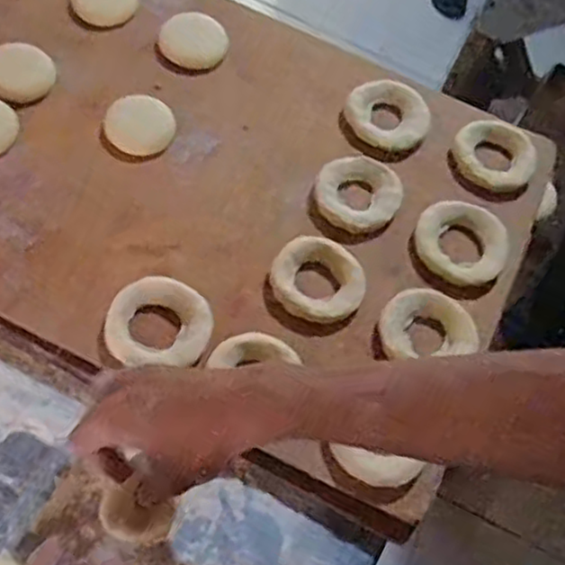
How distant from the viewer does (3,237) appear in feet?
1.849

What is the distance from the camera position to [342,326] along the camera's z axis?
564 millimetres

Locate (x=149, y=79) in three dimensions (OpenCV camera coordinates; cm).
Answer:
(-12.8, -19.0, 67.9)

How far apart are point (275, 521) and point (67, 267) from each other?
0.855 ft

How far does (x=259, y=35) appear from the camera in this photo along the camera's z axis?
2.380 feet

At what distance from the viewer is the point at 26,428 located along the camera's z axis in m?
0.498

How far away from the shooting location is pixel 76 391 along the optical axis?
522 mm

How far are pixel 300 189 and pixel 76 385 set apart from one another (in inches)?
10.44

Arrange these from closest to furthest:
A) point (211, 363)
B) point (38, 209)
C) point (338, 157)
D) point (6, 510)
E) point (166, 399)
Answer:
point (166, 399) → point (6, 510) → point (211, 363) → point (38, 209) → point (338, 157)

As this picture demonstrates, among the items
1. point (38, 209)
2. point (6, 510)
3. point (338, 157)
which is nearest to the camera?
point (6, 510)

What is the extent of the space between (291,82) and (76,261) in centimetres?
28.4

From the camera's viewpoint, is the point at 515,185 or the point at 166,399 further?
the point at 515,185

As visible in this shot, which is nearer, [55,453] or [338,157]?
[55,453]

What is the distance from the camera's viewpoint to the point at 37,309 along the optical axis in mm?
530

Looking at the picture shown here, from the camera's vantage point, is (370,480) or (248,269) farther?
(248,269)

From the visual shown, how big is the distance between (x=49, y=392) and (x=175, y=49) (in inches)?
14.24

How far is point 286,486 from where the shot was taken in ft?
1.655

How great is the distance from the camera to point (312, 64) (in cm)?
72.2

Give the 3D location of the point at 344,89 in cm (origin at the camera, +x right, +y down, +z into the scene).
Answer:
(5.6, -18.2, 70.9)

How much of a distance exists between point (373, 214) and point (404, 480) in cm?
23.9

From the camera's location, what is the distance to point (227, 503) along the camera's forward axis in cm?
49.7

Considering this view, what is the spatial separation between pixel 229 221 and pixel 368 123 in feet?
0.552

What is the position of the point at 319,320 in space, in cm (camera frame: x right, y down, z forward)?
(2.9, 3.2, 56.2)
